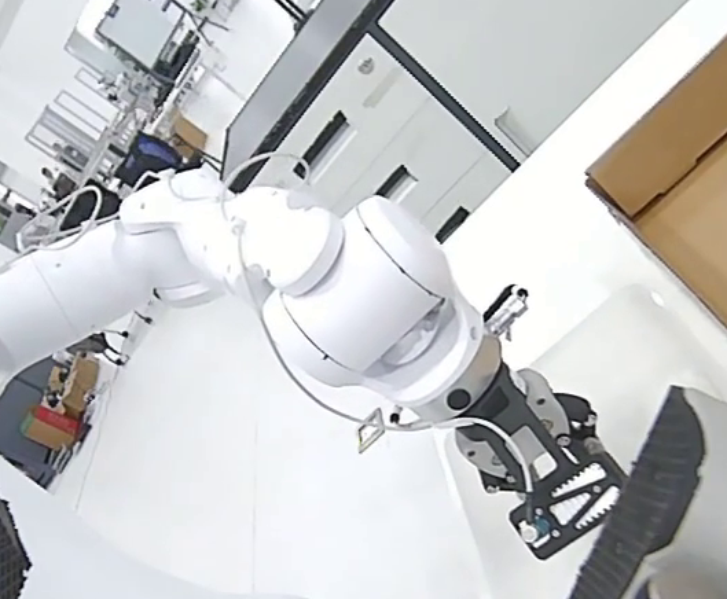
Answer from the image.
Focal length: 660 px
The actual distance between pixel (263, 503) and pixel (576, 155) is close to 2.25 m.
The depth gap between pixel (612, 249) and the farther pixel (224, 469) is 2.49 m.
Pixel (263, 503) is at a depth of 2.69 m.
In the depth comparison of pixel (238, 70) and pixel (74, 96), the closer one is pixel (238, 70).
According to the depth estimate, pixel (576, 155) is 0.82 m from the camera.
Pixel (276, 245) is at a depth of 0.40 m.
